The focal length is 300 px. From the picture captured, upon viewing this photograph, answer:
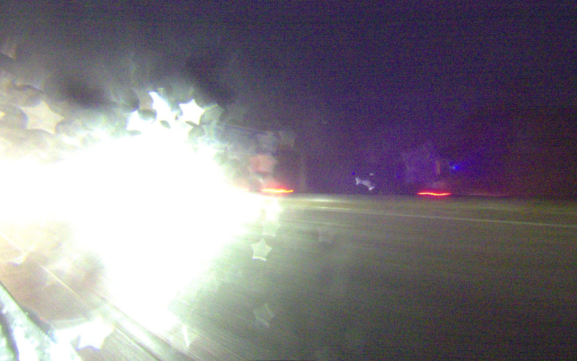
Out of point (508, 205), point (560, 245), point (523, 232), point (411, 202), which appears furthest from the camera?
point (411, 202)

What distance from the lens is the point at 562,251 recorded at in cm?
613

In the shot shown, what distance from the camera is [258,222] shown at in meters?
11.2

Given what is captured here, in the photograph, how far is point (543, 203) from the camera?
10526mm

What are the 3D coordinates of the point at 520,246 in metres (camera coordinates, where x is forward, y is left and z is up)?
(6.78, -5.34, -1.47)

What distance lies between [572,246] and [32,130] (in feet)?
32.8

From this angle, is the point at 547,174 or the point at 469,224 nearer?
the point at 469,224

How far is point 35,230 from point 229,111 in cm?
1116

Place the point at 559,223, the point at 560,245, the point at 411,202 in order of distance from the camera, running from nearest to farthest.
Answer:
the point at 560,245
the point at 559,223
the point at 411,202

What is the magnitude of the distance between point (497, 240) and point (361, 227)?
11.7 feet

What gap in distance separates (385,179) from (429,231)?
7116 centimetres

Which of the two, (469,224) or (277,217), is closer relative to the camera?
(469,224)

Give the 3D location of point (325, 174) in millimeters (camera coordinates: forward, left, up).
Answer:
(76203, -10483, 1091)

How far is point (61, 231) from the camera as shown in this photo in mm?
9541

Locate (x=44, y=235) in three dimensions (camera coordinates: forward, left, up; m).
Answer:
(8.96, 7.16, -1.63)

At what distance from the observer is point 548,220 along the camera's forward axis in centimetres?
1027

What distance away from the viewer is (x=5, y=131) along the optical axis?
3.55m

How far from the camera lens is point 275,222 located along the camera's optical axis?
10954 mm

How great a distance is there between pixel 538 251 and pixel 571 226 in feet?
15.7

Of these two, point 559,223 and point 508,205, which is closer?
point 559,223

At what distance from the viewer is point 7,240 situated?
8.20m

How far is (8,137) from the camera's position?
3.45 meters

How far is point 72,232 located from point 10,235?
174 centimetres
